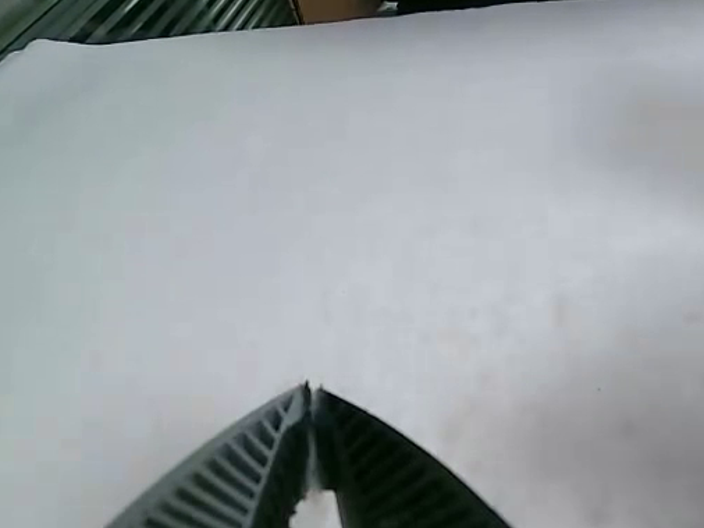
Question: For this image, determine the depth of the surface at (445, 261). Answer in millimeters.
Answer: 273

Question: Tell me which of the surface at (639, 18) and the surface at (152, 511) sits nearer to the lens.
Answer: surface at (152, 511)

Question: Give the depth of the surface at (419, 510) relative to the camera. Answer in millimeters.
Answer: 94

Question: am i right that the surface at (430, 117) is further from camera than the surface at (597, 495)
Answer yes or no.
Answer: yes

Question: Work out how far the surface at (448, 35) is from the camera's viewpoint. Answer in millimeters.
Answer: 410

